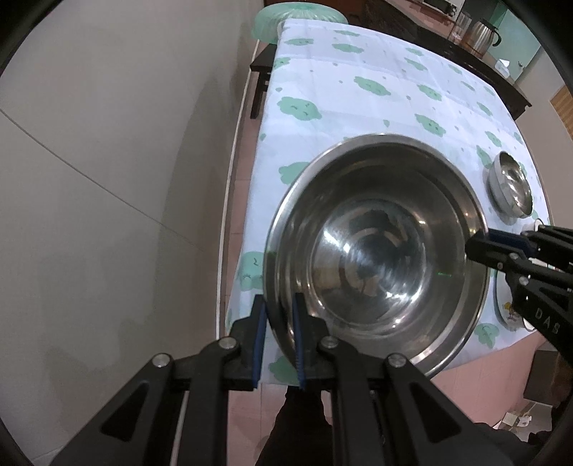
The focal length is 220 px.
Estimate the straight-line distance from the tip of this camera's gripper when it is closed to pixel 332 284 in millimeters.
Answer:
59

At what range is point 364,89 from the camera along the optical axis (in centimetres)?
29.2

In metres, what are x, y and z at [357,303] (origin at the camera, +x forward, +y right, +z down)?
(0.170, 0.065, 0.048)

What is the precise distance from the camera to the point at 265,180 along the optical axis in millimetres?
259

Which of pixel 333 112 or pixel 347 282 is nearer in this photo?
pixel 347 282

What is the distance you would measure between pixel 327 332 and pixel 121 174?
0.400 metres

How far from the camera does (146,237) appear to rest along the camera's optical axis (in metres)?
0.397

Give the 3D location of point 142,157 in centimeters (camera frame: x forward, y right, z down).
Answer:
(35.1, -27.5, -17.5)

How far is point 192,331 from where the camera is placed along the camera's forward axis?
2.036 ft

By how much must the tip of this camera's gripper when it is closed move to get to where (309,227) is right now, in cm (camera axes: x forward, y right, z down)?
(2.4, 2.1, -4.7)

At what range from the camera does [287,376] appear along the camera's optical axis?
0.688 feet

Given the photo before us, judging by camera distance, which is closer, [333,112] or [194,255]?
[333,112]

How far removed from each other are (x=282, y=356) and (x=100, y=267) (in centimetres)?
30.6

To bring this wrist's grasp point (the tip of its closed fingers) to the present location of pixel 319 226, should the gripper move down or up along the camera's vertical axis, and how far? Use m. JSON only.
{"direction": "up", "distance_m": 0.049}

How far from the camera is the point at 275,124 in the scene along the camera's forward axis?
0.276m

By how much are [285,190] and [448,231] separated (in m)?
0.183

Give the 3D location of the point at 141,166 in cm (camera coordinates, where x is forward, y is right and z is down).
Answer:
(35.4, -27.6, -15.6)

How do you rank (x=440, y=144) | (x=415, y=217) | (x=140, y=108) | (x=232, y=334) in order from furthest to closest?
(x=140, y=108) → (x=440, y=144) → (x=415, y=217) → (x=232, y=334)

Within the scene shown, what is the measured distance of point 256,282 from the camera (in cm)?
23.5

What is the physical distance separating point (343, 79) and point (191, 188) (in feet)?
1.660

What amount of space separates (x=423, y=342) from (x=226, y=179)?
95.0 cm

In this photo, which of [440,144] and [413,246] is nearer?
[413,246]

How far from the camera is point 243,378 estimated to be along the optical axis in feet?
0.213

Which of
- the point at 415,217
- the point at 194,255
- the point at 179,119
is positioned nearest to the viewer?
the point at 415,217

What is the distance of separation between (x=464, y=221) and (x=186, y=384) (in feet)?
0.691

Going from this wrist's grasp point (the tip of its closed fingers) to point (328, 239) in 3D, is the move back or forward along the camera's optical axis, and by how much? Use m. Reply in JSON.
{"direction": "forward", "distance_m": 0.040}

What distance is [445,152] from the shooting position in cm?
26.6
